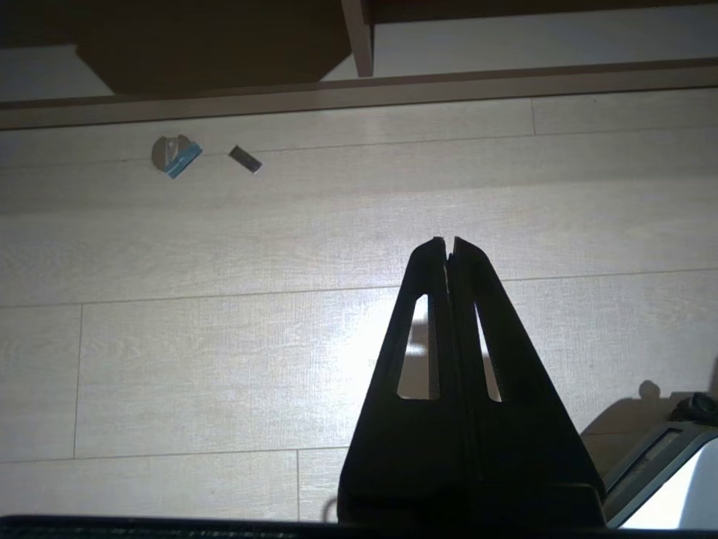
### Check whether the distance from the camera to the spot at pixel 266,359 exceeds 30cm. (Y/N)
Y

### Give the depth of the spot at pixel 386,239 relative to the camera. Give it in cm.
64.5cm

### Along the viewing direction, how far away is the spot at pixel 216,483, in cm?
61.6cm

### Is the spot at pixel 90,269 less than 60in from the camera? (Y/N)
Y

